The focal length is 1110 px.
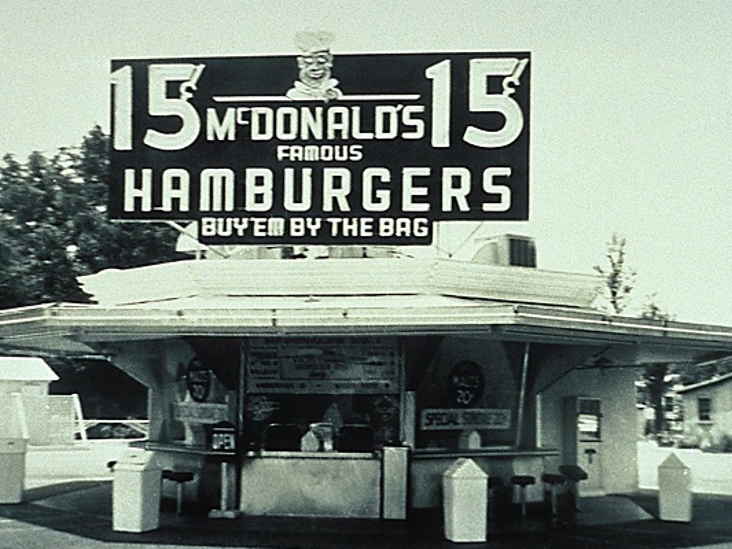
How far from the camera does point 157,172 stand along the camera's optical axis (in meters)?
18.9

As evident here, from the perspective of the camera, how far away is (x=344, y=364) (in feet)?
60.1

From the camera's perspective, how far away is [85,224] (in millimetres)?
49275

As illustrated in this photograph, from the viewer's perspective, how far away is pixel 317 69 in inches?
731

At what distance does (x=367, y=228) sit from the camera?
18.0m

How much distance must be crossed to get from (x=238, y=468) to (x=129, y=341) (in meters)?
3.86

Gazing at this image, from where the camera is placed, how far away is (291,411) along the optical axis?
18.4 m

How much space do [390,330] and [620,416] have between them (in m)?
9.17

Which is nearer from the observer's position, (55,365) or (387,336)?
(387,336)

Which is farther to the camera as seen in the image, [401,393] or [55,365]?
[55,365]

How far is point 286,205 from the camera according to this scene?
1813 cm

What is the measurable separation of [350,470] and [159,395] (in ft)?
16.3

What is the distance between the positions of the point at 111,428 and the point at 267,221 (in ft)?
97.6

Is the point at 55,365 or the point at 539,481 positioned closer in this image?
the point at 539,481

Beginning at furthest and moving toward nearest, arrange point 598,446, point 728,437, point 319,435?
point 728,437, point 598,446, point 319,435

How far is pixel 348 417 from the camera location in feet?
59.9

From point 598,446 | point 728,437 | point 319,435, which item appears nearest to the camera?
point 319,435

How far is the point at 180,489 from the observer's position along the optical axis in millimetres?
17718

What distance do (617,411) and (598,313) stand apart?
7.51 metres

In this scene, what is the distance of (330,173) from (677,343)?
21.0ft

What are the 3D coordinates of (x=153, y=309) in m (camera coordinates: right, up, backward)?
(-3.03, -0.50, -15.76)

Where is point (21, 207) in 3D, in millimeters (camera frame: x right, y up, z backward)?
(-15891, 3071, -51037)

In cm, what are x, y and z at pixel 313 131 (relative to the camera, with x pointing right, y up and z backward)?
(-86, 237, -1829)
